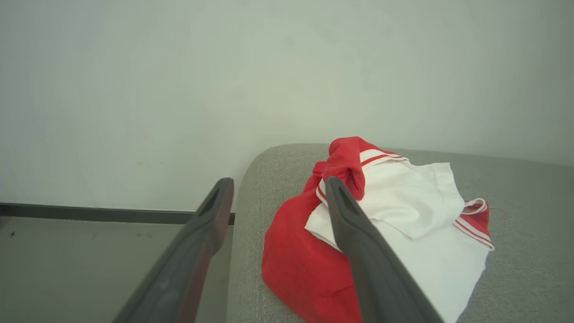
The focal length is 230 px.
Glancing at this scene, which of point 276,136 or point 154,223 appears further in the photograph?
point 154,223

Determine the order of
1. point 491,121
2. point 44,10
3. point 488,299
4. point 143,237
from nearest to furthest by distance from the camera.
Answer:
1. point 488,299
2. point 44,10
3. point 491,121
4. point 143,237

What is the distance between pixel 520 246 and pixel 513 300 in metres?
0.102

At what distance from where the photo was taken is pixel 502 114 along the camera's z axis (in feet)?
1.622

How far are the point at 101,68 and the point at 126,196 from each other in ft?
1.071

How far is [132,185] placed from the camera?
57.5 centimetres

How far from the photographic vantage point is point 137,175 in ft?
1.826

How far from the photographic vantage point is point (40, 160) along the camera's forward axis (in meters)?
0.519

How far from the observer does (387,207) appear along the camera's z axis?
7.89 inches

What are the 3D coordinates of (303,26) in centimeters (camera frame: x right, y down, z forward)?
(2.8, -22.3, 39.7)

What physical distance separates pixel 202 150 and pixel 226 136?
69 mm

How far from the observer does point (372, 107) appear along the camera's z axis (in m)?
0.480

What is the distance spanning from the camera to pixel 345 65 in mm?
434

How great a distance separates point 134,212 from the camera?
625 millimetres

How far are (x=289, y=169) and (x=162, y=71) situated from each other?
0.292 metres

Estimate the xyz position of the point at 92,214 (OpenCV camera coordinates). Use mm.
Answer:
(-534, 145, 618)

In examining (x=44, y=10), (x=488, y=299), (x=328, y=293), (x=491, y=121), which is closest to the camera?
(x=328, y=293)

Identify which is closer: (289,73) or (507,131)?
(289,73)

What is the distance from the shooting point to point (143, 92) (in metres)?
0.448

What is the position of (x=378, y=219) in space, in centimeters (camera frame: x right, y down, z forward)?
(7.8, 4.9, 19.3)

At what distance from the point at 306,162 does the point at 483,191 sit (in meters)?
0.318

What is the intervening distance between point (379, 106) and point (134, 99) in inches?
19.06

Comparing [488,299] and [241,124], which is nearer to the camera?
[488,299]
